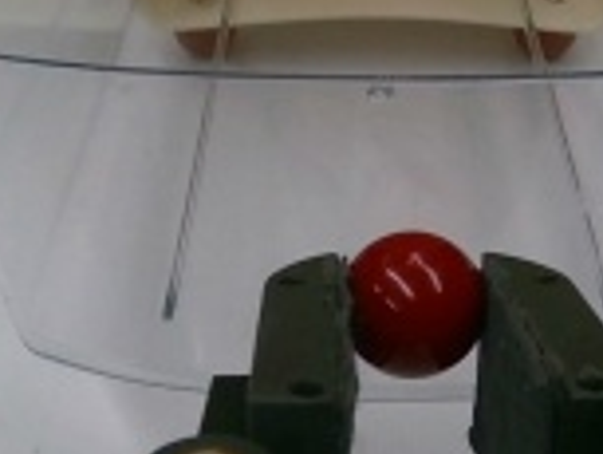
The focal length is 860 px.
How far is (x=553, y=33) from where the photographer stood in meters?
0.220

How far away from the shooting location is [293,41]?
238 millimetres

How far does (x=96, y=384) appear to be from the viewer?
0.550 ft

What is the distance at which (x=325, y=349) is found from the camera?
80mm

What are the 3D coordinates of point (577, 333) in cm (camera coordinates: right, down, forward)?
(2.7, 1.0, 8.1)

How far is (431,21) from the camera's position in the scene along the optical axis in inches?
9.59

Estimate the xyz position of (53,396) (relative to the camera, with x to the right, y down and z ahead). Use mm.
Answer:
(-48, 33, 166)

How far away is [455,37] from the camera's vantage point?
23.9cm

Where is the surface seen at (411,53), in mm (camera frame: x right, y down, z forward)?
(30, -47, 235)

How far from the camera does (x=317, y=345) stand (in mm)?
81

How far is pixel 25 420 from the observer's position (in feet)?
0.535

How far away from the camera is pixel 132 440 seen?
0.159 metres

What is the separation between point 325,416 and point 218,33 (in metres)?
0.174
